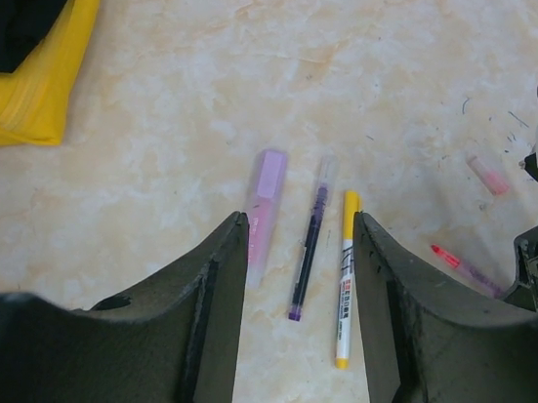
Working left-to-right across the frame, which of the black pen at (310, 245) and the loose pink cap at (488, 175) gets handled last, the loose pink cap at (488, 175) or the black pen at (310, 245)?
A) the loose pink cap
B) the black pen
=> A) the loose pink cap
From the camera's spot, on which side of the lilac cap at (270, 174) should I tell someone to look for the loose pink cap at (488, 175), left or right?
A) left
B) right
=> B) right
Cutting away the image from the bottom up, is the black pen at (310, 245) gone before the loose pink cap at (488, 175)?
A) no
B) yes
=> B) yes
